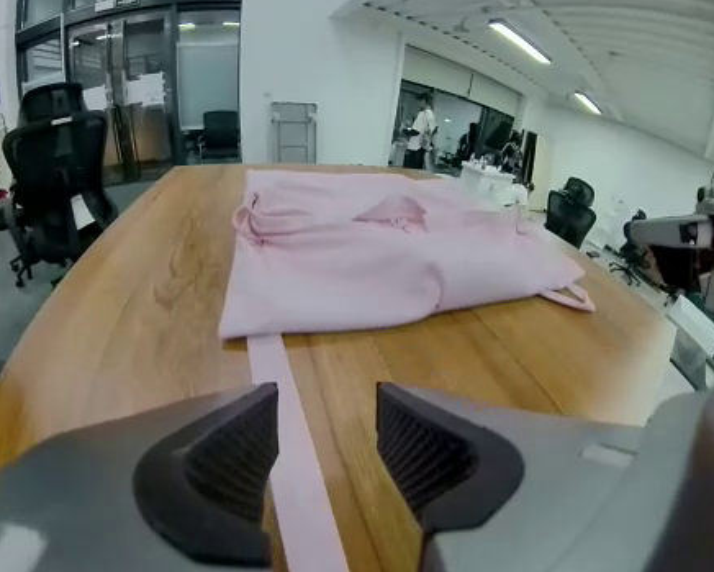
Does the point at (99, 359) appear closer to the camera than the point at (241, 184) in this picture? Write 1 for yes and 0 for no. 1
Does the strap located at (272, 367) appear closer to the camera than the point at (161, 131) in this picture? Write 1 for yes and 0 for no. 1
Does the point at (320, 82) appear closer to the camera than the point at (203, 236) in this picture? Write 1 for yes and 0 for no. 0
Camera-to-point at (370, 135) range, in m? The distance from the camera to the point at (370, 135) is 3.53 meters.
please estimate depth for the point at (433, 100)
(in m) The point at (433, 100) is at a depth of 3.70 meters.
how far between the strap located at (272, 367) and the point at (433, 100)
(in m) The Euclidean distance from the strap located at (272, 367) to the point at (433, 100) measures 5.07 meters.
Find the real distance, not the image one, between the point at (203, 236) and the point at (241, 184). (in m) Measured in 3D, the distance from the point at (203, 236) to the point at (241, 184) is 0.29 meters.
